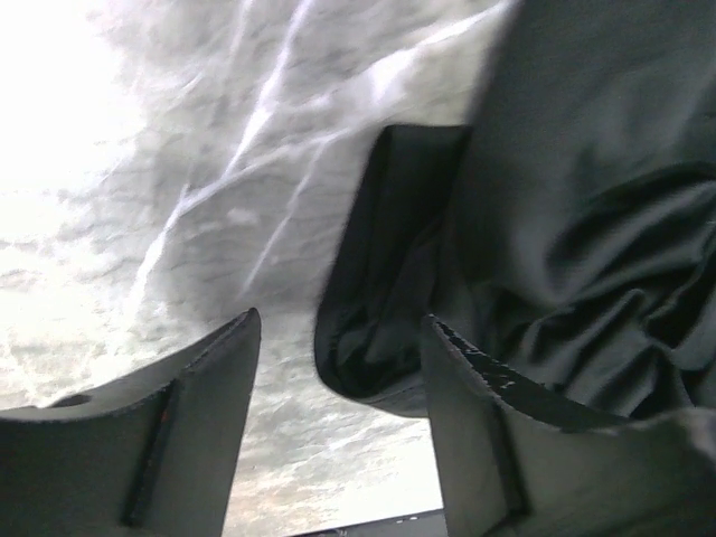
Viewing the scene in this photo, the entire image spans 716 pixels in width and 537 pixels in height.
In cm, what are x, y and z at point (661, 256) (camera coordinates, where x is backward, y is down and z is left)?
(-15.3, -0.5, -10.8)

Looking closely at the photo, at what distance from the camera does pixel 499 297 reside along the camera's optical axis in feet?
0.50

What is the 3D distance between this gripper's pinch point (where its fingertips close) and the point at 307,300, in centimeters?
1.5

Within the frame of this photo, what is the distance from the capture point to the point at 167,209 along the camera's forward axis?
0.397 feet

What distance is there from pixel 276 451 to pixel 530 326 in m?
0.13

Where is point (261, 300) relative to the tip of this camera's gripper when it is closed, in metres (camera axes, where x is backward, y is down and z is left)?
(0.000, -0.008, 0.027)

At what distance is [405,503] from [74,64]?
28.7 cm

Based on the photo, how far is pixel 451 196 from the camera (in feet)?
0.43

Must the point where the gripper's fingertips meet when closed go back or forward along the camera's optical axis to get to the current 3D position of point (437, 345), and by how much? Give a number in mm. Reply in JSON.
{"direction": "back", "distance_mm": 31}

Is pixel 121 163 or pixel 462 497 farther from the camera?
pixel 121 163

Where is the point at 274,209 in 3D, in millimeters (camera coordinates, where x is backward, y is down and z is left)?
(-131, -18, 24)

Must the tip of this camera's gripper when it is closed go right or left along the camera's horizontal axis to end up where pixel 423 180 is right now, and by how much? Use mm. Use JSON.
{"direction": "right", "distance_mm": 26}

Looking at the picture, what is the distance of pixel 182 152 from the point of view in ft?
0.37

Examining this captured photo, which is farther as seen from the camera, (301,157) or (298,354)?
(298,354)

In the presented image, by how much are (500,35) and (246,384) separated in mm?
123

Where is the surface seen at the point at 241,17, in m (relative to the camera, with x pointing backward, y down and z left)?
(-0.099, -0.058, 0.026)

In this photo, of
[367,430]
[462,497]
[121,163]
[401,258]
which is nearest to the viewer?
[462,497]

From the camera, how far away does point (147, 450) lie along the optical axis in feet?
0.23

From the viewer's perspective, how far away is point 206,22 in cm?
9.8

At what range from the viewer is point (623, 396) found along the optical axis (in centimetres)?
17.6

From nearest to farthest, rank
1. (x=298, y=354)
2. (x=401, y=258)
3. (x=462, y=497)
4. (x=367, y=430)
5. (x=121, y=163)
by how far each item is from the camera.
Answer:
1. (x=462, y=497)
2. (x=121, y=163)
3. (x=401, y=258)
4. (x=298, y=354)
5. (x=367, y=430)

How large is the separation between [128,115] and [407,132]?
72 mm

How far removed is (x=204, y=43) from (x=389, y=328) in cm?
10.4

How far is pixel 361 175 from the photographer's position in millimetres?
132

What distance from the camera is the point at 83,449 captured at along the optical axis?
0.180 ft

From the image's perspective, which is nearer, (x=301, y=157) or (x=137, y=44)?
(x=137, y=44)

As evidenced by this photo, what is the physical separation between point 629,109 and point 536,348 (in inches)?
3.71
